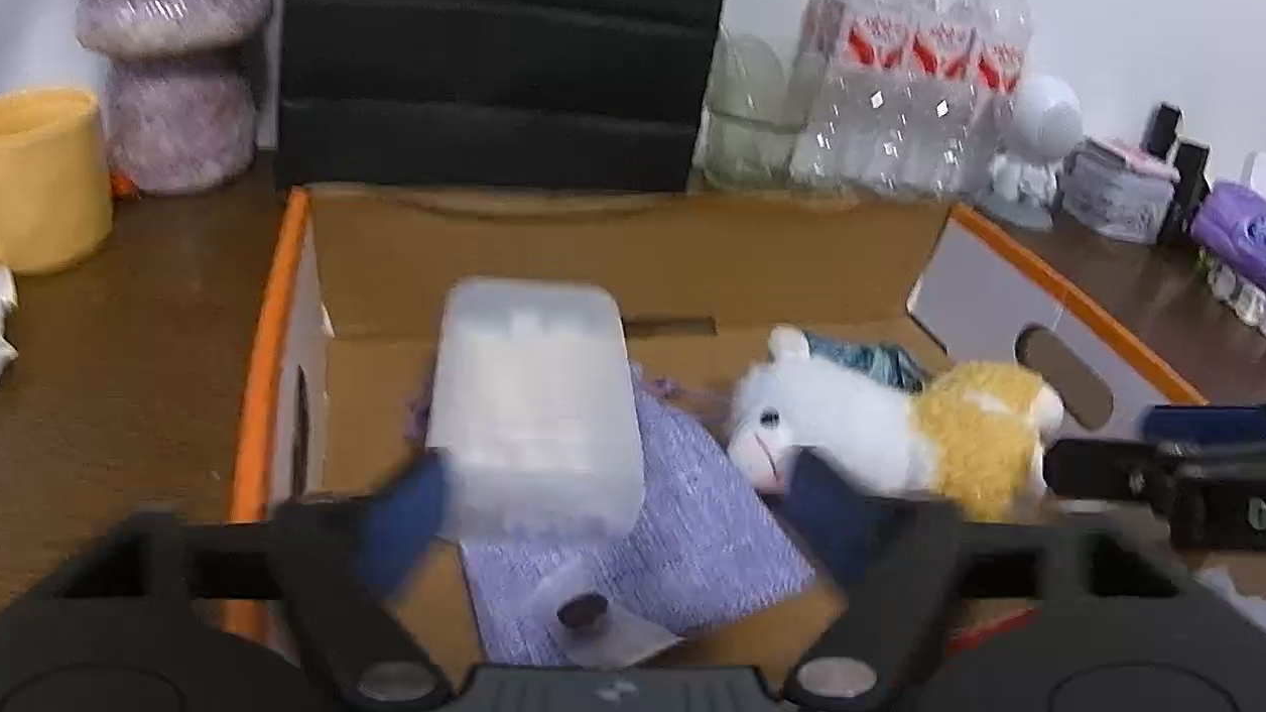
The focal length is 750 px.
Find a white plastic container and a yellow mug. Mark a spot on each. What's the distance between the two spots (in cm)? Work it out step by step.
White plastic container: pixel (535, 426), depth ~ 21.8 cm
Yellow mug: pixel (26, 165), depth ~ 28.9 cm
Difference across the image ~ 29.1 cm
Depth difference = 28.9 - 21.8 = 7.1 cm
Total distance = sqrt(difference across the image**2 + depth difference**2) = sqrt(29.1**2 + 7.1**2) = 30.0 cm
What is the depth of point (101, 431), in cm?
23.9
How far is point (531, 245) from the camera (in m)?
0.319
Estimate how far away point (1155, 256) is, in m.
0.605
